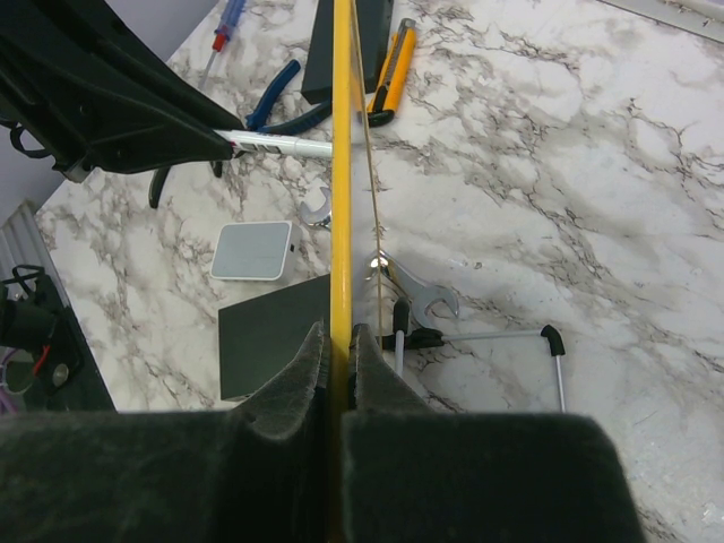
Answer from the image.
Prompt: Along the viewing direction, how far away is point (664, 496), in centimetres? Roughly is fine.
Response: 31 centimetres from the camera.

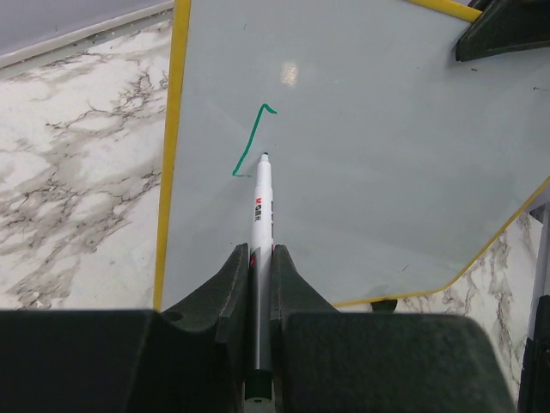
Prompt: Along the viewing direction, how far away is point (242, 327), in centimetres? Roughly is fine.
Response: 8 centimetres from the camera.

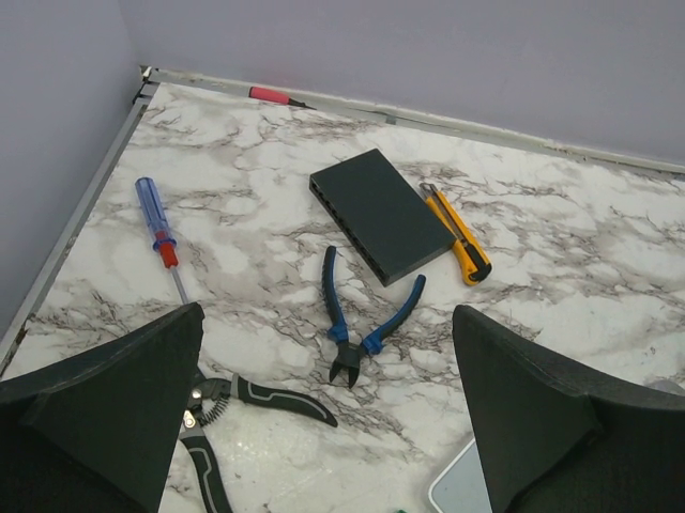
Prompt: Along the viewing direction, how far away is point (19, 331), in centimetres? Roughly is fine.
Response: 39 centimetres from the camera.

